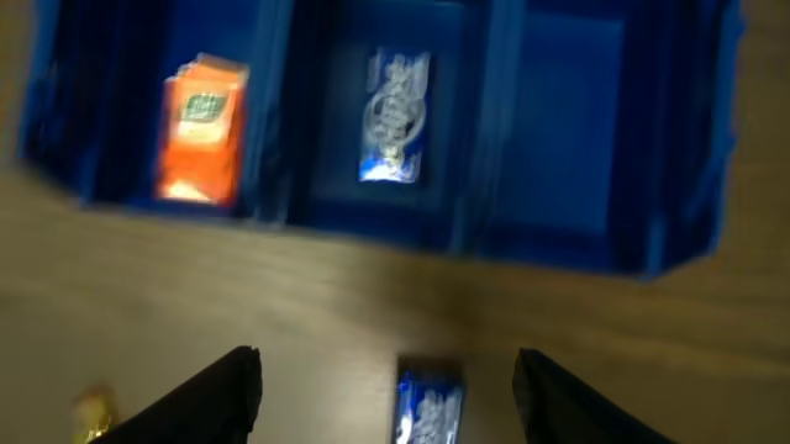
EE vertical move in image to aim at the blue-wrapped candy located at (395,114)	up
the orange candy located at (199,128) offset from gripper (L/R) (millimetres)	98 left
Image up/down needed from the gripper's centerline for the orange candy located at (199,128)	up
